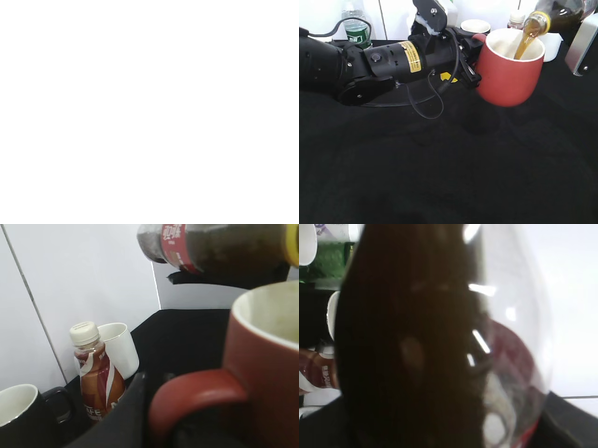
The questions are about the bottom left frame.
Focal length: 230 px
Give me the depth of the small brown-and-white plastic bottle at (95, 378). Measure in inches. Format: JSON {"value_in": 10.6}
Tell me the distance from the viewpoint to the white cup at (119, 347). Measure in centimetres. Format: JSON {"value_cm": 40.0}
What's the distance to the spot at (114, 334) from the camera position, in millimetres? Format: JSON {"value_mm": 454}
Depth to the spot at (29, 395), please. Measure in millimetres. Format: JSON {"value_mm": 305}
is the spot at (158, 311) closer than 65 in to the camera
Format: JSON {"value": true}
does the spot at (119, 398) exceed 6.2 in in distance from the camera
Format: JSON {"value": true}
